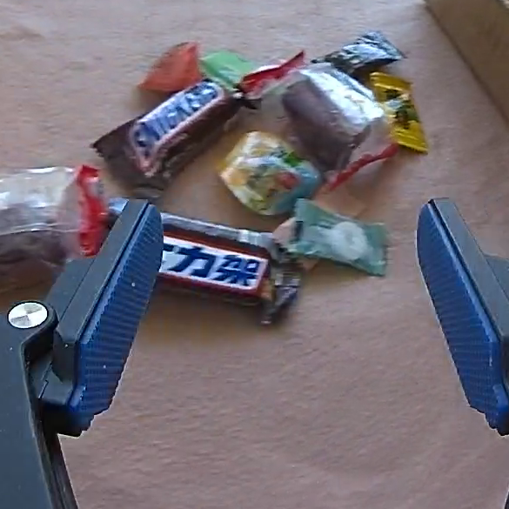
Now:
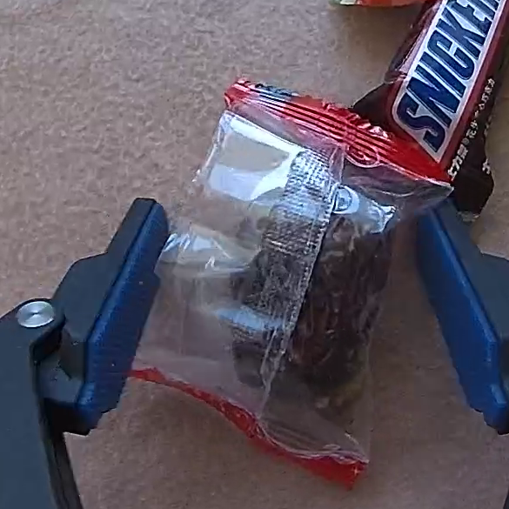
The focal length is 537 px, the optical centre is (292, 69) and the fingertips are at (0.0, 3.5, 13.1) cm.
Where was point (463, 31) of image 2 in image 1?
[181, 108]
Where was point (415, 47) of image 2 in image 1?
[154, 109]
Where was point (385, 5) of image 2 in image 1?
[156, 89]
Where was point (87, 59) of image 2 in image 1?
[4, 69]
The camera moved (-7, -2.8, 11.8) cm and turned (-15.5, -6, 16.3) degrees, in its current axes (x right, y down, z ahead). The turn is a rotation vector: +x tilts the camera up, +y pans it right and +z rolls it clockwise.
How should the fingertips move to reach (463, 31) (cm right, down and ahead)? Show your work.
In image 1: (181, 108)
Lens distortion: small
Corrected for the turn = (181, 108) rotated by (15.5, 6, -16.3) degrees = (232, -15)
Disparity in x = 232 - 463 = -231 px
Pixels from centre = 232 - 292 = -60 px
Depth = (focal length * move right - pixels from centre * move ahead) / disparity = (537 * (-7) - (-60) * 11.8) / (-231) = (-3759 - (-708)) / (-231) = -3051 / (-231) = 13.2 cm
Right of the camera ≈ 4.4 cm
Down from the camera ≈ -1.0 cm
From the fingertips = (right, down, depth) - fingertips = (4.4, -1.0, 13.2) - (0.0, 3.5, 13.1) = (4.4, -4.5, 0.1) cm
Between the fingers? no
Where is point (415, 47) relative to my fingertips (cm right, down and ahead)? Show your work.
In image 1: (154, 109)
Lens distortion: small
Corrected for the turn = (154, 109) rotated by (15.5, 6, -16.3) degrees = (207, -6)
Disparity in x = 207 - 415 = -208 px
Pixels from centre = 207 - 292 = -85 px
Depth = (focal length * move right - pixels from centre * move ahead) / disparity = (537 * (-7) - (-85) * 11.8) / (-208) = (-3759 - (-1003)) / (-208) = -2756 / (-208) = 13.2 cm
Right of the camera = (x - centre x) * depth / focal length = (415 - 292) * 13.2 / 537 = 3.0 cm
Down from the camera = (y - centre y) * depth / focal length = (47 - 69) * 13.2 / 537 = -0.5 cm
From the fingertips = (right, down, depth) - fingertips = (3.0, -0.5, 13.2) - (0.0, 3.5, 13.1) = (3.0, -4.0, 0.1) cm
Between the fingers? no
